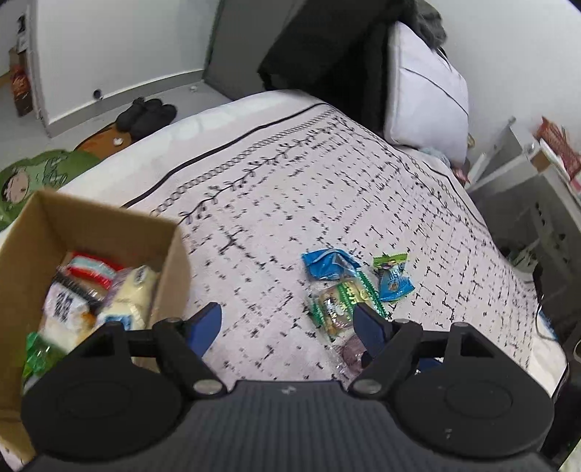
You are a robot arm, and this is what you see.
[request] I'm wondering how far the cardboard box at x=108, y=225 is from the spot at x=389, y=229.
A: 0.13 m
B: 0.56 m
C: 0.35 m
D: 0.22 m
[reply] C
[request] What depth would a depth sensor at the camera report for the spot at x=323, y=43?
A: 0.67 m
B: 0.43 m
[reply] B
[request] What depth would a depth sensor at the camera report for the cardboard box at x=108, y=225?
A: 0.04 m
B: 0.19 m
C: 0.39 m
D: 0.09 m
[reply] B
